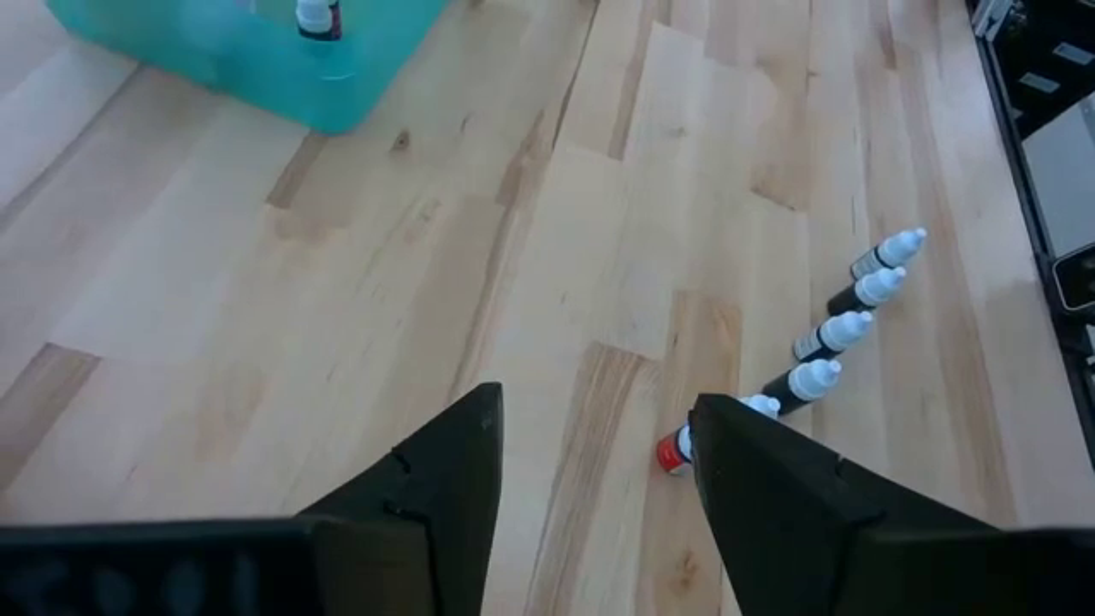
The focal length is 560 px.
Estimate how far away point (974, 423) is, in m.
0.321
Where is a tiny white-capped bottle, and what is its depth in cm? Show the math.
Pixel: (876, 288)
Endpoints: (829, 315), (905, 272)
Size in pixels = √((905 - 829)² + (315 - 272)²) = 87 px
Physical size ≈ 4.6 cm
Distance from the camera = focal length · physical size / size in pixels = 560 · 4.6 / 87 = 29.6 cm
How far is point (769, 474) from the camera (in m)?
0.076
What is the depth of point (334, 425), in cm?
23.6
